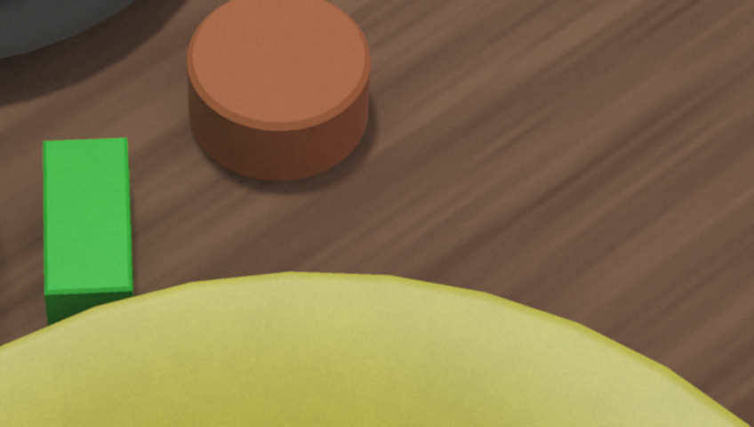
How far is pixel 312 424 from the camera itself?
2.067ft

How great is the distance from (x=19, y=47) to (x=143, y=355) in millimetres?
100

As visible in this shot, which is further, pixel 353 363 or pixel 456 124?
pixel 456 124

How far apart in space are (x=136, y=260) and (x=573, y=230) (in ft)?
0.346

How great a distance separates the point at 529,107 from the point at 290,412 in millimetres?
116

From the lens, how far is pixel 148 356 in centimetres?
62.9

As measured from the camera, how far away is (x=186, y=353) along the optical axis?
63.1 centimetres

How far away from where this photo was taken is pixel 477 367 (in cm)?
63.2

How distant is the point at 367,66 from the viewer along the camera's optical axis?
0.681 metres

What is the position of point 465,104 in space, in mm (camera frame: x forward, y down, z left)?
(702, -27, -22)

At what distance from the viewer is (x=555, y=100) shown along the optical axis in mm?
704

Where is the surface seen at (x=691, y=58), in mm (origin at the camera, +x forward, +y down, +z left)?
(714, -39, -80)

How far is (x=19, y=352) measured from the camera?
0.623 metres

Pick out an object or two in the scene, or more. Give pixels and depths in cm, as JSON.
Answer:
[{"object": "block", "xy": [86, 225], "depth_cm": 65.1}]

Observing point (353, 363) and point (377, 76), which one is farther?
point (377, 76)

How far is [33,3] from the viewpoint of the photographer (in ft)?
2.307
